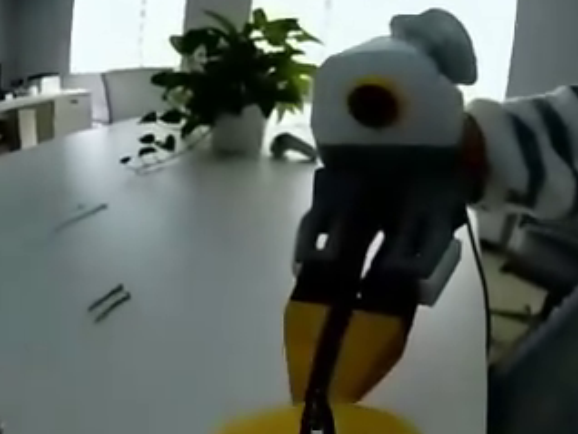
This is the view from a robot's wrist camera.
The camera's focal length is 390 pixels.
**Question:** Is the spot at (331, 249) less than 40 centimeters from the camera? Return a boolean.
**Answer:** true

